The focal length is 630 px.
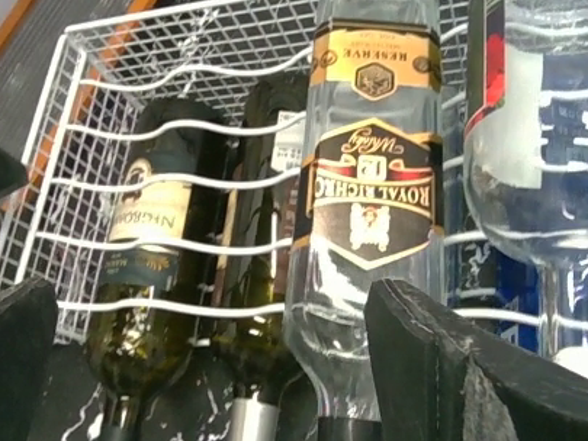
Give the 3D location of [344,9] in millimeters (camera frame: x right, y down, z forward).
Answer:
(25, -106, 318)

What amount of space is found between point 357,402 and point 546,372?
0.594ft

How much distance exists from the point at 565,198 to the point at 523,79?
0.055m

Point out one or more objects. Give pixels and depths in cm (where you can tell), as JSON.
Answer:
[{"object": "wide clear bottle", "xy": [580, 110]}, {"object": "black-and-gold label", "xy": [362, 198], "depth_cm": 27.6}]

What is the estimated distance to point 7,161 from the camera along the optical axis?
13.71 inches

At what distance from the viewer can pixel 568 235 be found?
245 mm

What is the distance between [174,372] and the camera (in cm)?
41.4

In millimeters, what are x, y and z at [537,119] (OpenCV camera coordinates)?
(98, -41, 262)

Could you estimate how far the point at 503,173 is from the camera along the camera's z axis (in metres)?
0.257

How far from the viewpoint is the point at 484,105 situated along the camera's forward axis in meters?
0.264

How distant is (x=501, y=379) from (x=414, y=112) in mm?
220

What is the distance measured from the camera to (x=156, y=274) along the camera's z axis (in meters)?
0.412

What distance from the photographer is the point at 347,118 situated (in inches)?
11.45

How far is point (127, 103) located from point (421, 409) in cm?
53.5

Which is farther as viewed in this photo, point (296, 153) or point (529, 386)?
point (296, 153)

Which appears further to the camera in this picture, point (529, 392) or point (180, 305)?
point (180, 305)

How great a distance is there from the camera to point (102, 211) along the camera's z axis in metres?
0.537
